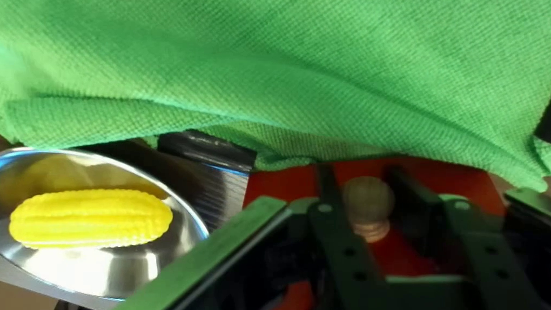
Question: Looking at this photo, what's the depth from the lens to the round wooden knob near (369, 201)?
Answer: 0.163 m

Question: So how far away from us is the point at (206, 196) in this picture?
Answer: 0.238 m

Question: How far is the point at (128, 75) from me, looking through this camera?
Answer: 0.167 m

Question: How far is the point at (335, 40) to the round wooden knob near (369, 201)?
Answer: 0.070 m

